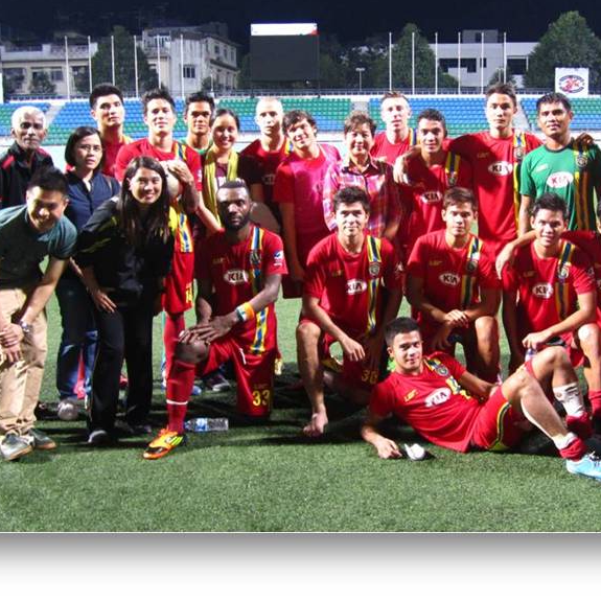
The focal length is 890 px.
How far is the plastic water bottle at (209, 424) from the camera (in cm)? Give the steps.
Edges: (184, 425), (229, 425)
Real size: about 18.6 cm
Size in the image = 229 - 184 = 45 px
Distance = focal length * real size / size in the image = 890 * 18.6 / 45 = 367.9 cm
